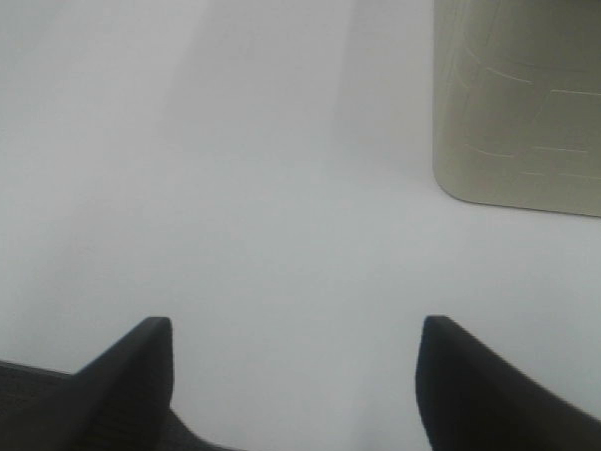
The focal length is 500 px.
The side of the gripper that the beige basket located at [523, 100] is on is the right.
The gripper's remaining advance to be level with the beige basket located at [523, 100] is 20.2 cm.
